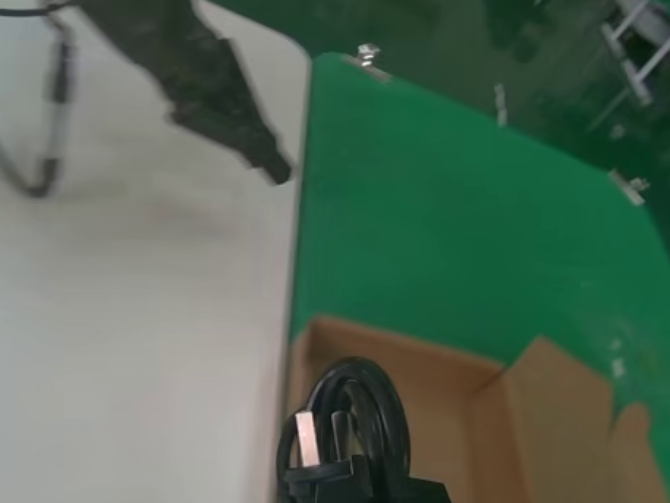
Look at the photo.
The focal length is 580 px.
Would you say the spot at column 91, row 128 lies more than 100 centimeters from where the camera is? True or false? False
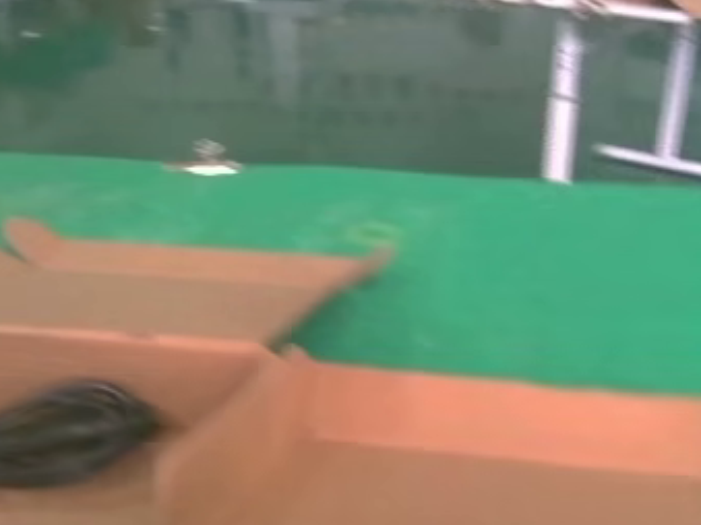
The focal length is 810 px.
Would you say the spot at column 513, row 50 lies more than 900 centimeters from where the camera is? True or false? False
